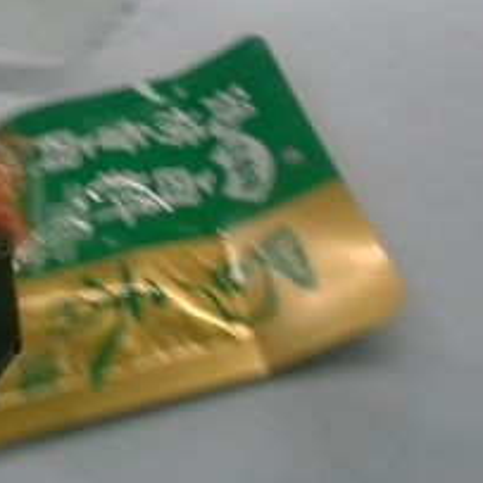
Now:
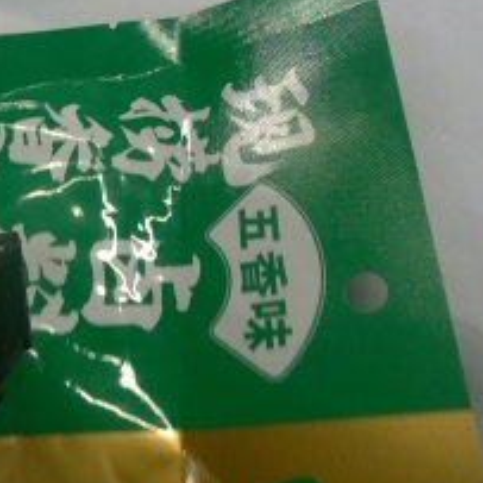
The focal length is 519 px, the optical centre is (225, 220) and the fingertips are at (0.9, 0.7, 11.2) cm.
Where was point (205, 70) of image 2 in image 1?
[188, 93]
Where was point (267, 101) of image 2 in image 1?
[224, 99]
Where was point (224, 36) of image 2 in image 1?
[194, 77]
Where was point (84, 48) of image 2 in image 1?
[121, 95]
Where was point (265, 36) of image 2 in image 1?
[215, 73]
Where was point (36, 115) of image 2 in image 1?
[108, 127]
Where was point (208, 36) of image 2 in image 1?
[185, 79]
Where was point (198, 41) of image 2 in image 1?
[181, 82]
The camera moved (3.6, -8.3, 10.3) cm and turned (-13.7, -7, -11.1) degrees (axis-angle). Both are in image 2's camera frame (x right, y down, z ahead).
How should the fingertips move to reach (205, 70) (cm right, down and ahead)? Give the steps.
Match in image 1: (188, 93)
Lens distortion: small
Without the rotation = (188, 93) rotated by (13.7, 7, 11.1) degrees = (291, -48)
Parallax in y = -48 − 70 = -118 px
Pixels from centre = -48 − 220 = -268 px
Depth = (focal length × move down − pixels from centre × move ahead) ÷ parallax = (519 × (-8.3) − (-268) × 10.3) ÷ (-118) = (-4307.7 − (-2760.4)) ÷ (-118) = -1547.3 ÷ (-118) = 13.1 cm
Right of the camera = (x − centre x) × depth ÷ focal length = (205 − 225) × 13.1 ÷ 519 = -0.5 cm
Down from the camera = (y − centre y) × depth ÷ focal length = (70 − 220) × 13.1 ÷ 519 = -3.8 cm
From the fingertips = (right, down, depth) − fingertips = (-0.5, -3.8, 13.1) − (0.9, 0.7, 11.2) = (-1.4, -4.5, 1.9) cm
Would the fingertips close on that exact spot? no
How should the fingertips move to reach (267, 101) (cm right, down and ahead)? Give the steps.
Match in image 1: (224, 99)
Lens distortion: small
Without the rotation = (224, 99) rotated by (13.7, 7, 11.1) degrees = (329, -35)
Parallax in y = -35 − 101 = -136 px
Pixels from centre = -35 − 220 = -255 px
Depth = (focal length × move down − pixels from centre × move ahead) ÷ parallax = (519 × (-8.3) − (-255) × 10.3) ÷ (-136) = (-4307.7 − (-2626.5)) ÷ (-136) = -1681.2 ÷ (-136) = 12.4 cm
Right of the camera = (x − centre x) × depth ÷ focal length = (267 − 225) × 12.4 ÷ 519 = 1.0 cm
Down from the camera = (y − centre y) × depth ÷ focal length = (101 − 220) × 12.4 ÷ 519 = -2.8 cm
From the fingertips = (right, down, depth) − fingertips = (1.0, -2.8, 12.4) − (0.9, 0.7, 11.2) = (0.1, -3.5, 1.2) cm
Would the fingertips close on that exact spot? no
